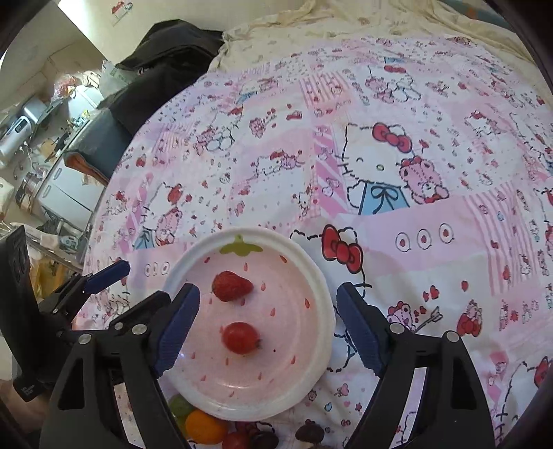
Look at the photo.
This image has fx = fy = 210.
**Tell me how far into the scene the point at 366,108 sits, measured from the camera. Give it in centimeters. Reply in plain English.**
The scene depth at the point at 366,108 is 24.1 cm.

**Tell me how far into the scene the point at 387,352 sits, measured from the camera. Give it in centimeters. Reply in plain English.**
The scene depth at the point at 387,352 is 6.1 cm.

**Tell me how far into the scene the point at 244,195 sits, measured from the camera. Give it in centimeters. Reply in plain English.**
The scene depth at the point at 244,195 is 25.7 cm.

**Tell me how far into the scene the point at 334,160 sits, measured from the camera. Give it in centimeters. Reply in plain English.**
The scene depth at the point at 334,160 is 22.7 cm.

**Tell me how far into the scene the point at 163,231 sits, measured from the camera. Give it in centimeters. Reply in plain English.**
The scene depth at the point at 163,231 is 27.6 cm.

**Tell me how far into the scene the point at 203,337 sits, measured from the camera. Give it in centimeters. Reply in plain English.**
The scene depth at the point at 203,337 is 20.9 cm.

